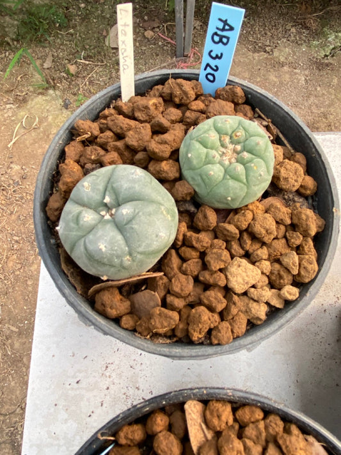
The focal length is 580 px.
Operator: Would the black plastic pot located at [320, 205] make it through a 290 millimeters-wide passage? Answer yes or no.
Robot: Yes.
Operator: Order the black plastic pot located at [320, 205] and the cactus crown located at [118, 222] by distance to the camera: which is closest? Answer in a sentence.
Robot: In the comparison between the black plastic pot located at [320, 205] and the cactus crown located at [118, 222], the closer to the camera is the cactus crown.
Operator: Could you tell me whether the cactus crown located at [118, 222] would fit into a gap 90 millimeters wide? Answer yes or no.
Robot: Yes.
